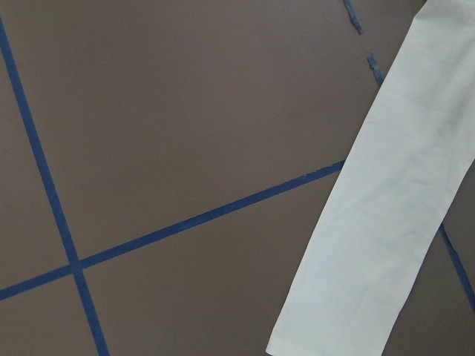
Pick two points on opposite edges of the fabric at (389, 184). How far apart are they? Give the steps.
True size ≈ 13.2 cm
Endpoints: (345, 164), (446, 211)
Apparent size = √((446 − 345)² + (211 − 164)²) = 111 px
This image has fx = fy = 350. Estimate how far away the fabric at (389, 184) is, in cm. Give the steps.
Depth = focal length × true size ÷ apparent size = 350 × 13.2 ÷ 111 = 41.6 cm
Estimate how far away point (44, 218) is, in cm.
35.6
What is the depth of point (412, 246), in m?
0.391
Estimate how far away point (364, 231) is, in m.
0.389
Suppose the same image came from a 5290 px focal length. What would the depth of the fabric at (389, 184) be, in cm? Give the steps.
Depth = focal length × true size ÷ apparent size = 5290 × 13.2 ÷ 111 = 629.1 cm
